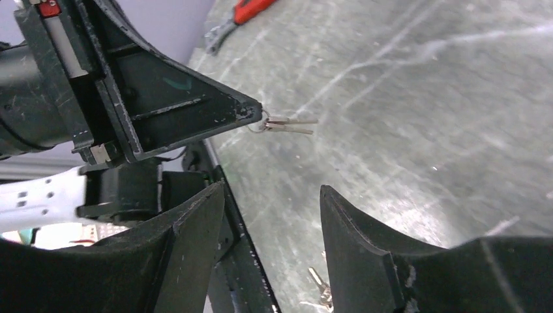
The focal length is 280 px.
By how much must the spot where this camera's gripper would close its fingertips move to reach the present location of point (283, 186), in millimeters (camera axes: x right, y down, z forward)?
(8, 15, 152)

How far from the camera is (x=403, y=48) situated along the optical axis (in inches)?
8.50

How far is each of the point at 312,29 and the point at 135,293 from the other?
29.0 centimetres

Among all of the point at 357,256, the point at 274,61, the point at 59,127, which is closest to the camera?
the point at 357,256

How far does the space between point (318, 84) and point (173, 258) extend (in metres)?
0.232

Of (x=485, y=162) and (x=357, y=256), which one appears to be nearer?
(x=357, y=256)

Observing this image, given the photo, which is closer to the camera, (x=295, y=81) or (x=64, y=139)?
(x=64, y=139)

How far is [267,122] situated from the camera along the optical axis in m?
0.200

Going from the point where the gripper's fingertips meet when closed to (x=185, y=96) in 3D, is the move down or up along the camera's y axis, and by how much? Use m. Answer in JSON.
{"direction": "up", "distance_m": 0.055}

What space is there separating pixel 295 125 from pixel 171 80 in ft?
0.490

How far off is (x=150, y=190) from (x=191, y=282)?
0.264 metres

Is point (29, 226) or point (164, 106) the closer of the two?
point (164, 106)

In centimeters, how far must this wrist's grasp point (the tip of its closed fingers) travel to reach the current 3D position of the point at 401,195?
10.9

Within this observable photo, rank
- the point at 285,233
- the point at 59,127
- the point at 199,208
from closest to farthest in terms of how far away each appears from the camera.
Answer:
the point at 199,208 < the point at 59,127 < the point at 285,233

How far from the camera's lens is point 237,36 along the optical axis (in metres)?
0.410

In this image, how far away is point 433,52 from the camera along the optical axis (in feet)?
0.649

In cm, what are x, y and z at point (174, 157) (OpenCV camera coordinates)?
(-18.9, 0.4, 49.9)

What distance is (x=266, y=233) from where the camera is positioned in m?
0.315

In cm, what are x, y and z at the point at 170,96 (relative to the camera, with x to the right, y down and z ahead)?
(-6.9, -3.6, 17.4)

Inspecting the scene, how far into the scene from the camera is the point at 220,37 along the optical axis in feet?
1.420

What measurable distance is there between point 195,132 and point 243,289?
0.759 feet

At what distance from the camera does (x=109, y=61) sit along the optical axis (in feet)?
0.501

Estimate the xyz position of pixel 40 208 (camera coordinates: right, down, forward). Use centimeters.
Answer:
(-25.9, 5.7, 30.0)

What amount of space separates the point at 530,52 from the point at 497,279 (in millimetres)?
187

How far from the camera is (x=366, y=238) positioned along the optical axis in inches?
3.04

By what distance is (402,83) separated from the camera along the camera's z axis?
8.41 inches

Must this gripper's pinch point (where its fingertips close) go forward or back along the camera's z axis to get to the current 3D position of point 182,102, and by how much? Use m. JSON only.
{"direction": "forward", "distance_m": 0.025}
